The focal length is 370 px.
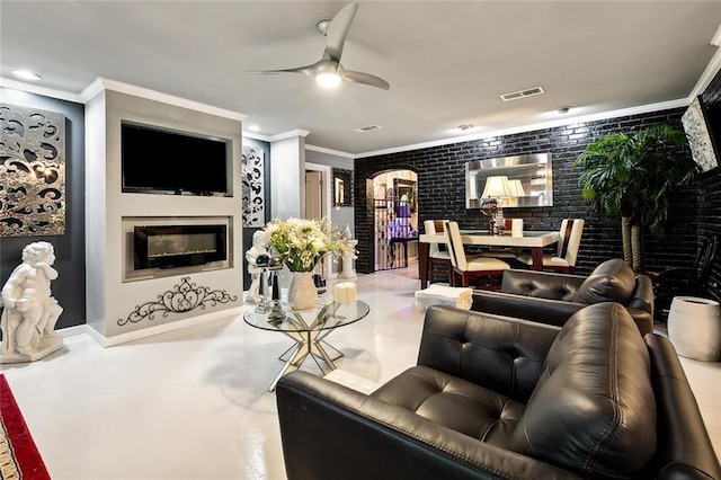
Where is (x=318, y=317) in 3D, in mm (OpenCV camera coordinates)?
(-292, 533, 2555)

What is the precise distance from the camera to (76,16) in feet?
7.72

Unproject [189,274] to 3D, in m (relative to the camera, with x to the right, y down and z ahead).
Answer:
(-1.88, 0.38, 4.07)

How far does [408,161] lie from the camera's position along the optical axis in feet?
22.0

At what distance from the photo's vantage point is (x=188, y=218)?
13.4ft

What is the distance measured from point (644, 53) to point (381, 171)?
15.1 feet

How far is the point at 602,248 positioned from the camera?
15.6 feet

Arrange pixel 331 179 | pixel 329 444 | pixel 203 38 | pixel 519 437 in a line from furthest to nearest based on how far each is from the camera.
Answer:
pixel 331 179 → pixel 203 38 → pixel 329 444 → pixel 519 437

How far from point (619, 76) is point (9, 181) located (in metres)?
5.59

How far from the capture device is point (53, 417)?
2.17 metres

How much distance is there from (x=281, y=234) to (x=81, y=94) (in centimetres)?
275

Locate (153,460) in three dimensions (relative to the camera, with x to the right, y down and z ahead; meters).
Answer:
(-1.00, 1.07, 1.79)

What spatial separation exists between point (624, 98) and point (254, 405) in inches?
187

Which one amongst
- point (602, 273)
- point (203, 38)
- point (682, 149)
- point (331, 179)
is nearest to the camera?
point (602, 273)

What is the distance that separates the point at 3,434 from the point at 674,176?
5805 mm

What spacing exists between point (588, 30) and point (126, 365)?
4.25 meters

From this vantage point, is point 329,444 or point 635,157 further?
point 635,157

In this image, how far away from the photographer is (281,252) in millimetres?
2639

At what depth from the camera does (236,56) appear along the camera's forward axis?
116 inches

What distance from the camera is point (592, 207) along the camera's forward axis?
4828mm

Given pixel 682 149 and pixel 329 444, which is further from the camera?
pixel 682 149

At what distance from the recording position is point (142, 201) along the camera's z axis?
3.66 m

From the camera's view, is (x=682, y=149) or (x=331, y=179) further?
(x=331, y=179)
